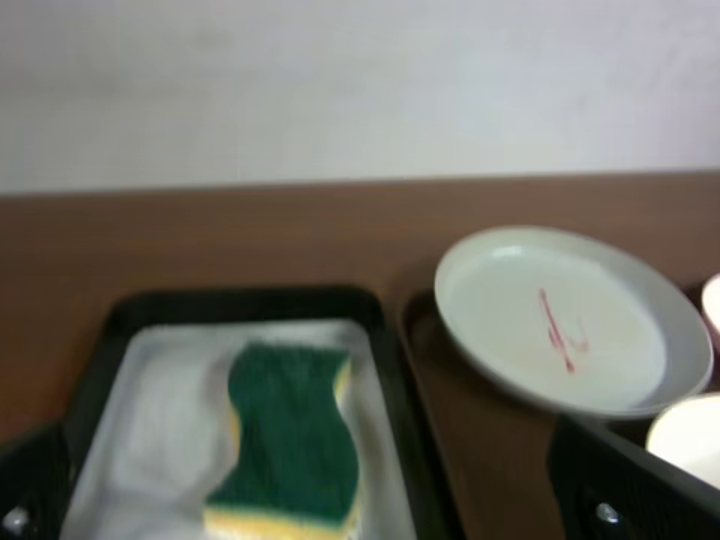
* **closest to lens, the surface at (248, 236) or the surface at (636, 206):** the surface at (248, 236)
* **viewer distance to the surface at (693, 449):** 29.6 centimetres
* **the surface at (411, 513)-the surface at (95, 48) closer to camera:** the surface at (411, 513)
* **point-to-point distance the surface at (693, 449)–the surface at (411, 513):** 17.2 centimetres
